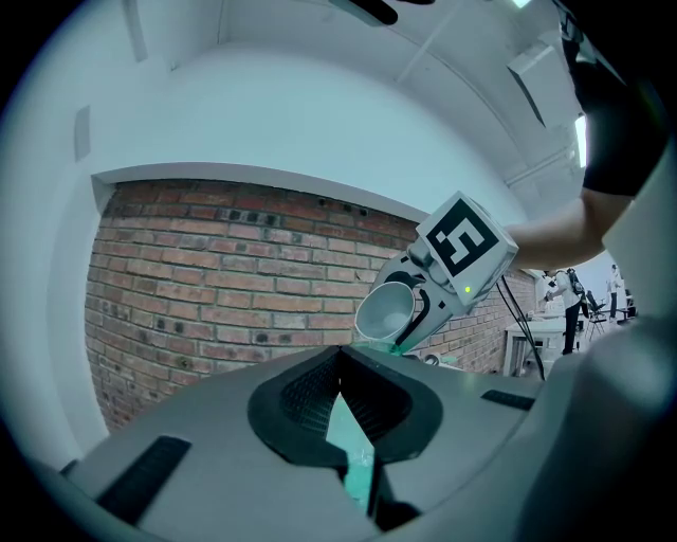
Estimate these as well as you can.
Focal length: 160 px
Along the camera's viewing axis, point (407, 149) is 68 centimeters out.
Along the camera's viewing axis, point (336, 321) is 56 centimeters out.
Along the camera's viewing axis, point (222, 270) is 46 centimeters out.
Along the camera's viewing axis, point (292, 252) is 55 centimeters out.
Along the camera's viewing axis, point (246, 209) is 52 centimeters out.
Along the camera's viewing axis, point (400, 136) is 69 centimeters out.
